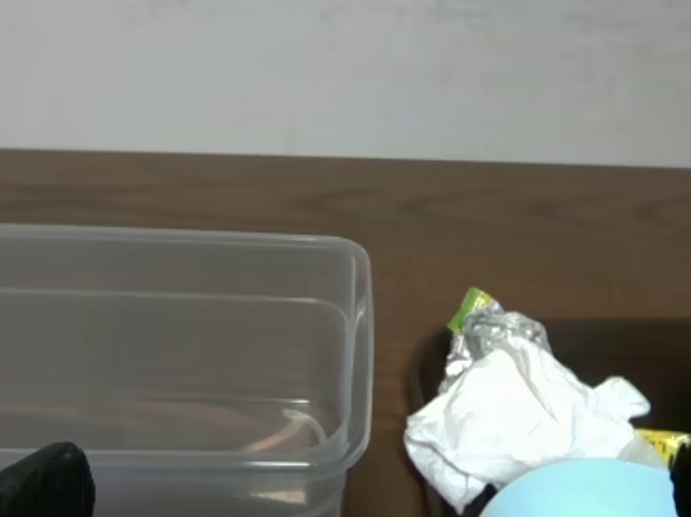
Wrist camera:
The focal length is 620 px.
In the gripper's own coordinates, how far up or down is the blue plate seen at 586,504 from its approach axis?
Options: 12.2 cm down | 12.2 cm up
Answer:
12.2 cm down
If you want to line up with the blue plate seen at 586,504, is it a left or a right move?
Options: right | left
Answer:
right
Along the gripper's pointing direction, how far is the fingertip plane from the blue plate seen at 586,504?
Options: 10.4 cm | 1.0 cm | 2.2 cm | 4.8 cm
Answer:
10.4 cm
